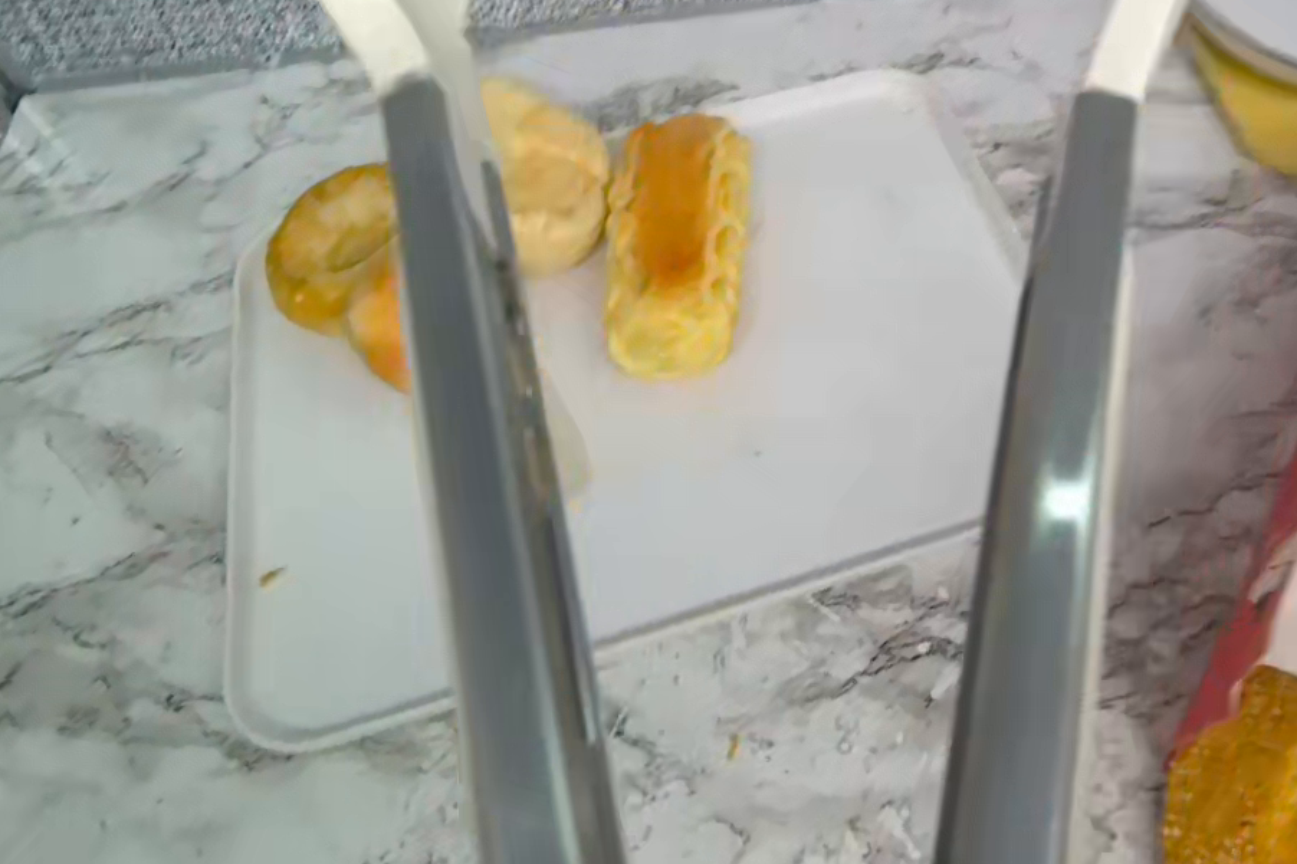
Input: Could you estimate how far the flaky pale roll near (x=680, y=199) is from the camera? Round it.
Output: 0.44 metres
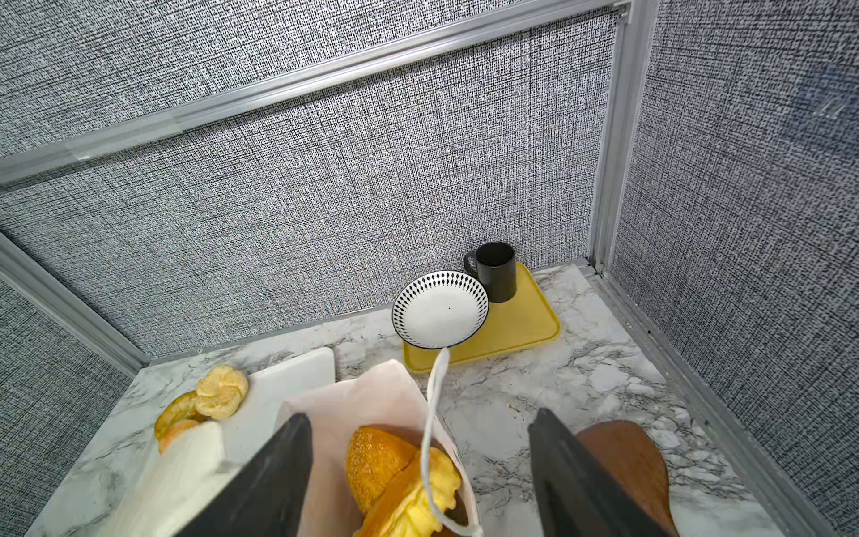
Input: Could you estimate how far the yellow tray is from the camera? Round it.
Output: 0.61 metres
